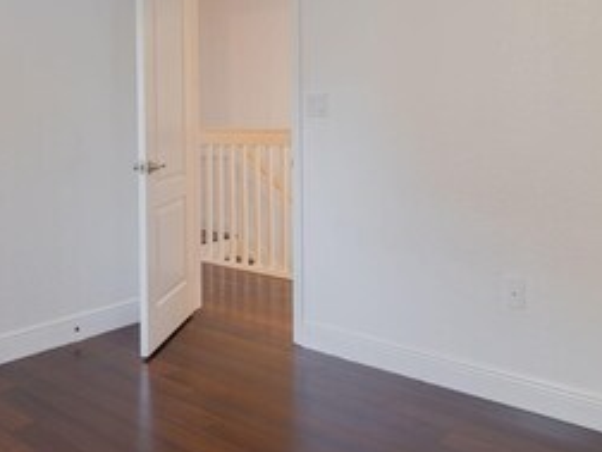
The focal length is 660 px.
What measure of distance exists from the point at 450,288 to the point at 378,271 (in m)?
0.35

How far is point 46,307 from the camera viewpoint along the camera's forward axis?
3391 millimetres

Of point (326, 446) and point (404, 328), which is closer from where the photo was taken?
point (326, 446)

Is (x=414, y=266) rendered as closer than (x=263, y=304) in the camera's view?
Yes

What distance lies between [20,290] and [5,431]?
0.87 meters

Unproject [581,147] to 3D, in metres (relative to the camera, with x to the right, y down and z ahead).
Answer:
(1.03, -0.32, 2.67)

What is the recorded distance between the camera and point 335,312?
3.45m

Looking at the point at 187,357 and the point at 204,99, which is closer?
the point at 187,357

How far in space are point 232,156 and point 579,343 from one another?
3.01 meters

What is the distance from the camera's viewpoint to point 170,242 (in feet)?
11.9

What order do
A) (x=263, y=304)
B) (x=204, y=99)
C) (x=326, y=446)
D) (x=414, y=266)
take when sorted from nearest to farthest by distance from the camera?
1. (x=326, y=446)
2. (x=414, y=266)
3. (x=263, y=304)
4. (x=204, y=99)

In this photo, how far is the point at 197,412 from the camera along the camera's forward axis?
280cm

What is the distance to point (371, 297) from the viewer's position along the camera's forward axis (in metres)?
3.32

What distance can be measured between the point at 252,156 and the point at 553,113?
9.07 ft

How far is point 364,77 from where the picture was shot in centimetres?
316

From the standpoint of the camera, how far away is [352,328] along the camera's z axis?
3405mm

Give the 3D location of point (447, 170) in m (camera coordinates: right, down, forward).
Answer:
(0.61, -0.26, 2.99)

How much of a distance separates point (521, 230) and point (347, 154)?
2.81 ft

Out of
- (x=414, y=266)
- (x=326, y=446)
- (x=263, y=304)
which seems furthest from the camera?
(x=263, y=304)

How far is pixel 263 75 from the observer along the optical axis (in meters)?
6.25

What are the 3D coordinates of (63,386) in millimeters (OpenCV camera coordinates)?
(-1078, 704, 2980)

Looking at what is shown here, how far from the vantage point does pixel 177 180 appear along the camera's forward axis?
3714mm

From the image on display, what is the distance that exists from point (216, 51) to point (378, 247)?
3918 mm
